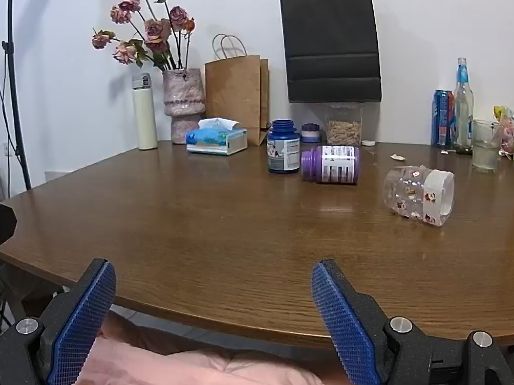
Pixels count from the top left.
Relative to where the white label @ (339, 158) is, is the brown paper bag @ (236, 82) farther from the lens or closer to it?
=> Farther
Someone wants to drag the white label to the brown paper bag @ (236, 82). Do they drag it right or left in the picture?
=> Left
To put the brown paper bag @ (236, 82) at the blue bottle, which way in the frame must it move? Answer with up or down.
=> Down
